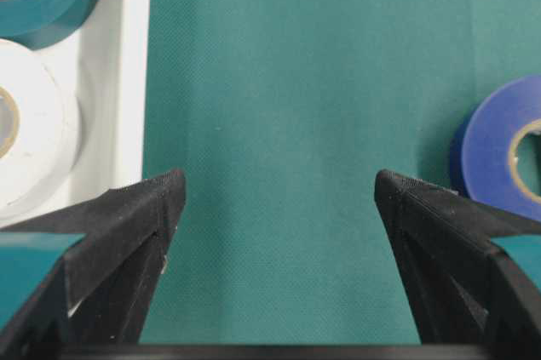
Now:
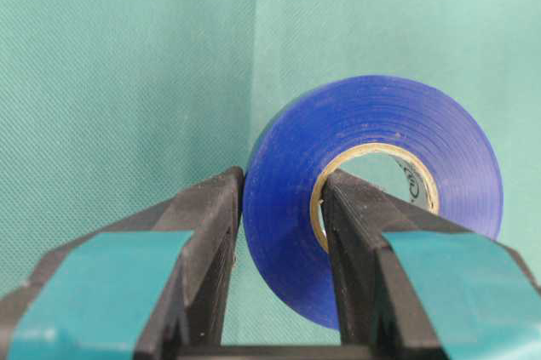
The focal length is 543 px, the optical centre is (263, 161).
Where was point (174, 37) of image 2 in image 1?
[400, 58]
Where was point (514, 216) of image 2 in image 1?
out of view
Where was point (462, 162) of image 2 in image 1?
out of view
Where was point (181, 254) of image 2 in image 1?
on the gripper
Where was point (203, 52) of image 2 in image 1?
[427, 69]
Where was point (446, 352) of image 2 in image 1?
on the gripper
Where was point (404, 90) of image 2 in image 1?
out of view
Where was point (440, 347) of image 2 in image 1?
on the gripper
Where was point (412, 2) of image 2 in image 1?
out of view
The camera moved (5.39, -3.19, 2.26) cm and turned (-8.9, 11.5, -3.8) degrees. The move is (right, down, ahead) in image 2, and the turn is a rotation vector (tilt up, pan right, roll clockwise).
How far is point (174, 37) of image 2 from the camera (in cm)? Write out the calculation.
In image 1: (400, 58)
Lens distortion: small
Without the rotation = (400, 58) rotated by (8.9, -11.5, 3.8) degrees = (301, -22)
Shift in x = 301 - 174 = 127 px
Pixels from centre = 301 - 263 = 38 px
Depth = (focal length · move right - pixels from centre · move ahead) / shift = (543 · 5.39 - 38 · 2.26) / 127 = (2926.77 - 85.88) / 127 = 2840.89 / 127 = 22.4 cm
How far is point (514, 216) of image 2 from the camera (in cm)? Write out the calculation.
In image 1: out of view, so can't triangulate
Depth by eye ≈ 25.3 cm
